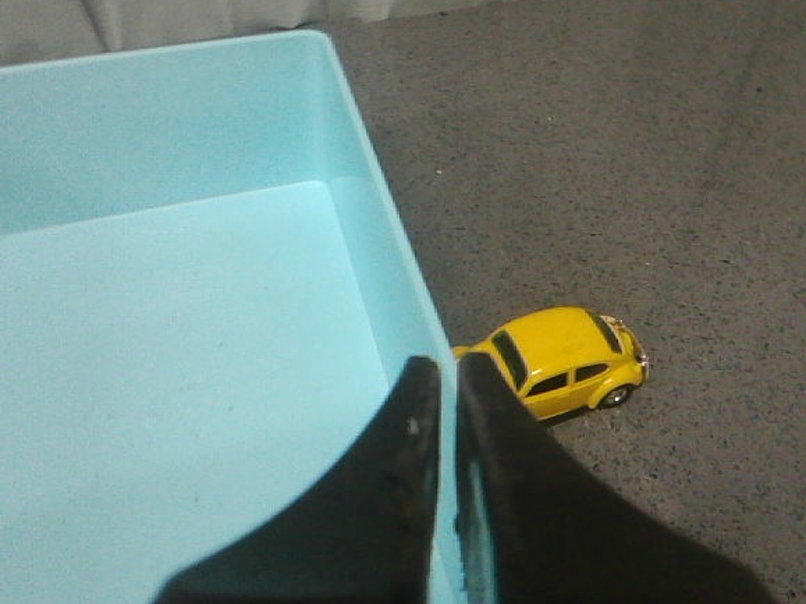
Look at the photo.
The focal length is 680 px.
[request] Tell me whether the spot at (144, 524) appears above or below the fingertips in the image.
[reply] The spot at (144, 524) appears below the fingertips in the image.
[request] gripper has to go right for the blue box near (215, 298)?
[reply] nope
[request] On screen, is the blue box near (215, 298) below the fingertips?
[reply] Nope.
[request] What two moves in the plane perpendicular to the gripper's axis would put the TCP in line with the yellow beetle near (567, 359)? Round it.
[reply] Move 6 centimeters to the right and 9 centimeters down.
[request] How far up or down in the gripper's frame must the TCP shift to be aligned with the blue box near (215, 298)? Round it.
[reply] The up/down move of the end effector in its own frame that lines it up with the blue box near (215, 298) is 9 centimeters down.
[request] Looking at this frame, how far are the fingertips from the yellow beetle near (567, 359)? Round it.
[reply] It measures 20 centimeters.
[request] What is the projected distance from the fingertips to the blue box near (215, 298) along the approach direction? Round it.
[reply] Close to 24 centimeters.
